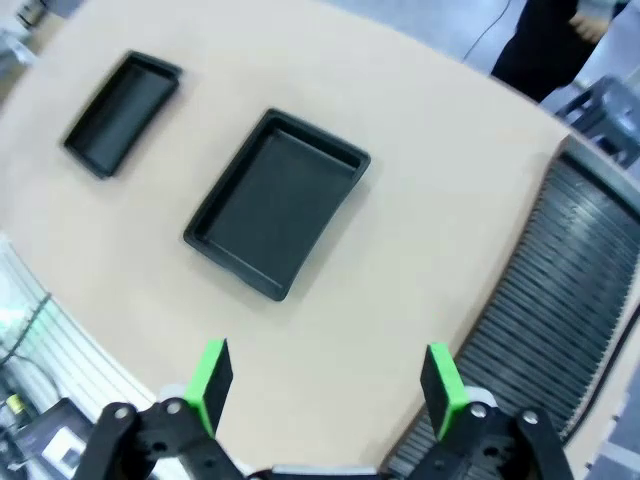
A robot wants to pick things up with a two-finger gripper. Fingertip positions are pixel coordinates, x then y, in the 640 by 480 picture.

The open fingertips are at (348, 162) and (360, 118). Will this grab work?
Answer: No

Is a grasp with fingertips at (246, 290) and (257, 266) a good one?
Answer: Yes

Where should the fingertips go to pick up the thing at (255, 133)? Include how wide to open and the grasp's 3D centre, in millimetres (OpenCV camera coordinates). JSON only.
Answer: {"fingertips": [[233, 147], [266, 164]], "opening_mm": 51, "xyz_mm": [-85, -113, 417]}

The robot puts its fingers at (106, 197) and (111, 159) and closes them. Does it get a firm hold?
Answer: Yes

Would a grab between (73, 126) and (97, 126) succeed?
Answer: Yes

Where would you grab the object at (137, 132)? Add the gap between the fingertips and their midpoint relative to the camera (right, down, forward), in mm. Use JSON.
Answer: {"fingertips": [[155, 90], [194, 64]], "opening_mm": 68, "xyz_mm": [-211, -250, 450]}

